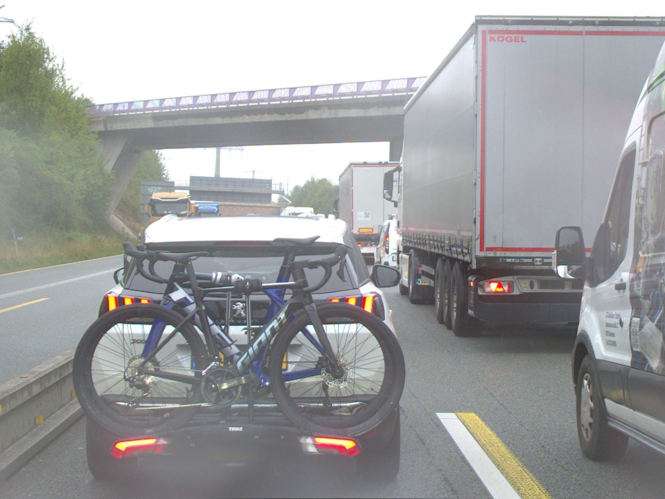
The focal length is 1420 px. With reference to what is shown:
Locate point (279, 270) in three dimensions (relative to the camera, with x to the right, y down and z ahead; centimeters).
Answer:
(-26, 10, 703)

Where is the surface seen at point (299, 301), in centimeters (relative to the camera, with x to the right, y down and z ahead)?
(-16, 25, 701)

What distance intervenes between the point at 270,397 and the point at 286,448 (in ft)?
0.93

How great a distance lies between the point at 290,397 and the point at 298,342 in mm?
283

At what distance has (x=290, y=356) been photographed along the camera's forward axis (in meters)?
6.97

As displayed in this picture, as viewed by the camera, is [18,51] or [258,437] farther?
[18,51]

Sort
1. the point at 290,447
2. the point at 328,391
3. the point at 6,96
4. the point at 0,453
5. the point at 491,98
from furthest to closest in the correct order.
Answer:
the point at 6,96 → the point at 491,98 → the point at 0,453 → the point at 328,391 → the point at 290,447

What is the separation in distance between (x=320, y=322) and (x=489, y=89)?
987 cm

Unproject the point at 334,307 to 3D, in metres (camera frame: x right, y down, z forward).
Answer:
(0.01, 0.30, 7.33)

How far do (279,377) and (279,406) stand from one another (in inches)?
11.0

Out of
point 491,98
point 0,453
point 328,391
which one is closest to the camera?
point 328,391

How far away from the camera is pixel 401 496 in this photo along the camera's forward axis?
22.8 feet

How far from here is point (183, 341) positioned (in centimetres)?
740

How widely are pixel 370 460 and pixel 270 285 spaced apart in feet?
3.23

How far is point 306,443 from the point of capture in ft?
22.7

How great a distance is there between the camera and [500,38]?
54.8 ft

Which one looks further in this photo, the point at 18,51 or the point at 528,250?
the point at 18,51

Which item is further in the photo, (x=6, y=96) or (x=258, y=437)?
(x=6, y=96)

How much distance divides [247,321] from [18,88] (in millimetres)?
66147

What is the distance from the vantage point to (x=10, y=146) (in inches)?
2369

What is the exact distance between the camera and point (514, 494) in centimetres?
814

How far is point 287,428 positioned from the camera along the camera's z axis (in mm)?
6954

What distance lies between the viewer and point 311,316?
7.05 m
